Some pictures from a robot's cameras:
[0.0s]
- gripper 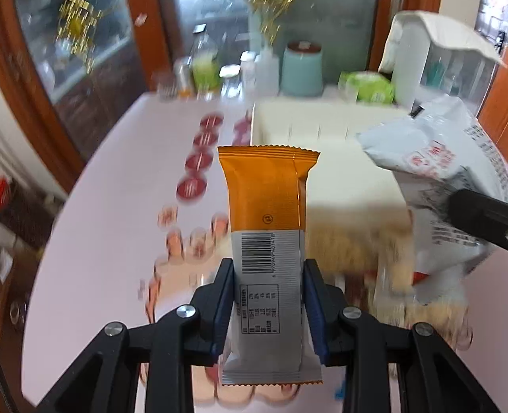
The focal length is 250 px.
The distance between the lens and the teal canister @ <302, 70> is 52.9 cm.
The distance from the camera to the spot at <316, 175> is 42.9 cm.
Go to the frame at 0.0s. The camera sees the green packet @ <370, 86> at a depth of 52.0 cm.
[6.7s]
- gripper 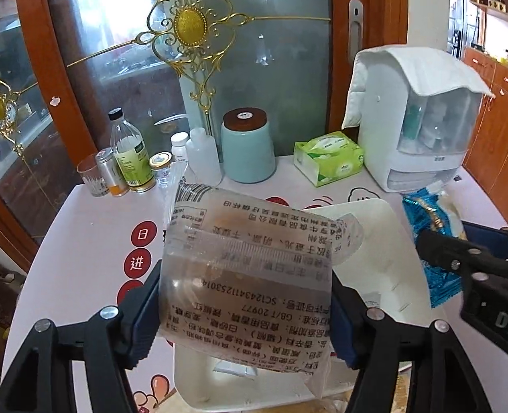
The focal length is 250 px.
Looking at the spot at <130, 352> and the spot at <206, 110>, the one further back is the spot at <206, 110>.
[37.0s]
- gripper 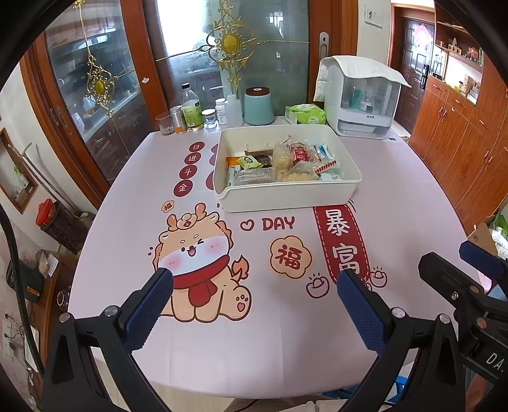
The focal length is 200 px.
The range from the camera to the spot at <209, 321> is 29.9 cm.
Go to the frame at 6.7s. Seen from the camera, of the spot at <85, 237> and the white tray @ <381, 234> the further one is the spot at <85, 237>.
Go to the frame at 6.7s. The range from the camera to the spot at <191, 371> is 23.3 cm.
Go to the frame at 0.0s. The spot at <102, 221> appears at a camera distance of 40.4 cm.
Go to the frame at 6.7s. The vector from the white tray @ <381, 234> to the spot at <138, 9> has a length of 61.5 cm.
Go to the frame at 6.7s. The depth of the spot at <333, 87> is 50.3 cm.
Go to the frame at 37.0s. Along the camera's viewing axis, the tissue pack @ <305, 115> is 61.6 cm out.
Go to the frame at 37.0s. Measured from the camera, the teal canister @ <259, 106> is 61.8 cm away.
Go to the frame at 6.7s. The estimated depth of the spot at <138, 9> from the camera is 33.4 cm.
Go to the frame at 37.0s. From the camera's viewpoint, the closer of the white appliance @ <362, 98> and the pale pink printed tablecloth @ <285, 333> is the pale pink printed tablecloth.
